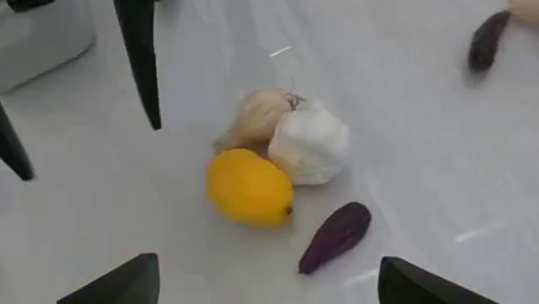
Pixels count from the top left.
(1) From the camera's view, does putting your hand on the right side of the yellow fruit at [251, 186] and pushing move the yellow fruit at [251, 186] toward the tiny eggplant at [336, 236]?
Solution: no
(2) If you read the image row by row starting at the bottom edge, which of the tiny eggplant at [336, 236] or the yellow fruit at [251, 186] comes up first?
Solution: the tiny eggplant
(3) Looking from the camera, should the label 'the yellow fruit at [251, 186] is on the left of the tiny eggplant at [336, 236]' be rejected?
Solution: no
